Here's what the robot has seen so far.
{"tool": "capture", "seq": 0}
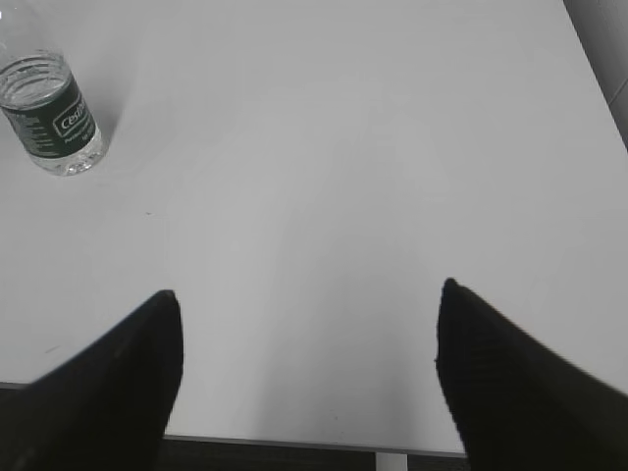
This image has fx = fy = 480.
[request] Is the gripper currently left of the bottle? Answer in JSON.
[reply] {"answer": false}
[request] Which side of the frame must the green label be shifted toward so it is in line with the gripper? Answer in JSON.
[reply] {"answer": "right"}
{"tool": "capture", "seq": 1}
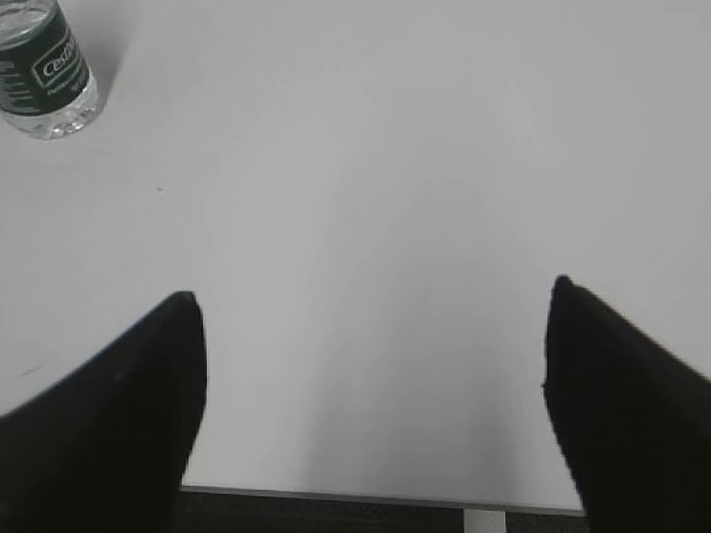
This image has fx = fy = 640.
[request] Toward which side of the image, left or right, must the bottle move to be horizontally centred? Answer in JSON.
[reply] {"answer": "right"}
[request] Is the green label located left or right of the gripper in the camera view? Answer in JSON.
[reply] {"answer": "left"}
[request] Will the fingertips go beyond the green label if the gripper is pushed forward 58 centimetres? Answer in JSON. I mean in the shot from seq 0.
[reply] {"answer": true}
